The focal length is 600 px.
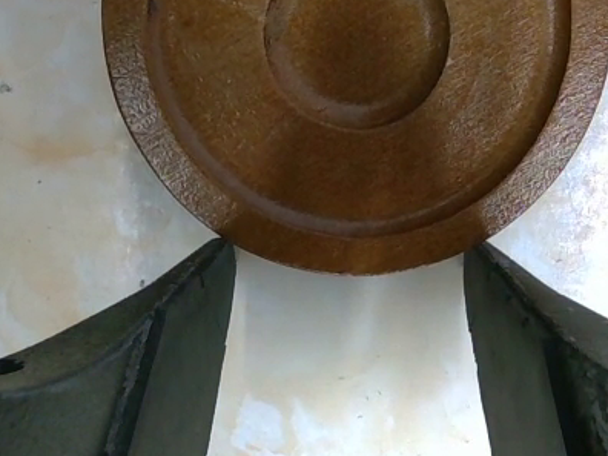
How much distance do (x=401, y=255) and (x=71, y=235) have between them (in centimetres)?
8.5

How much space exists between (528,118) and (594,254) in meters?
0.043

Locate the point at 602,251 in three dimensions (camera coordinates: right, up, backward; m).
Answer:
(0.075, -0.006, -0.146)

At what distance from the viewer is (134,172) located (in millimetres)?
152

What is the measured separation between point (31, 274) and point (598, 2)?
153 millimetres

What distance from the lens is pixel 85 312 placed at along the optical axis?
6.53 inches

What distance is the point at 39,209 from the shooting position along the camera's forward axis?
15.7 cm

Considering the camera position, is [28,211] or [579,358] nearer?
[579,358]

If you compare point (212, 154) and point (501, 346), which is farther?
point (212, 154)

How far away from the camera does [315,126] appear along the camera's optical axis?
13.5 centimetres

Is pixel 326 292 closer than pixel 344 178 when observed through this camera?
No

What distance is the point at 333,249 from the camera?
139 mm

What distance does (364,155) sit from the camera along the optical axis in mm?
135

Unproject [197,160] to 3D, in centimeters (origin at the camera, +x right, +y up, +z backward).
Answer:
(-2.4, 1.5, -13.6)

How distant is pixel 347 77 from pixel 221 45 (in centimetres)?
2.9

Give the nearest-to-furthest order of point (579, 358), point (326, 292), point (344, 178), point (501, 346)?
point (579, 358) < point (501, 346) < point (344, 178) < point (326, 292)

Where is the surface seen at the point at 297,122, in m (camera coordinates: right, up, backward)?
(-0.001, 0.024, -0.135)

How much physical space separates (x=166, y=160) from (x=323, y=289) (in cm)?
5.2

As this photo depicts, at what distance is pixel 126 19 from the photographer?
128 mm

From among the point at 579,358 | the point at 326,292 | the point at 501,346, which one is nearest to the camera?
the point at 579,358

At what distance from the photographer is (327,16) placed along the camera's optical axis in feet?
0.422

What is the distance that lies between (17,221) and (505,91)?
0.125 metres

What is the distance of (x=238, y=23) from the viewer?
0.129m
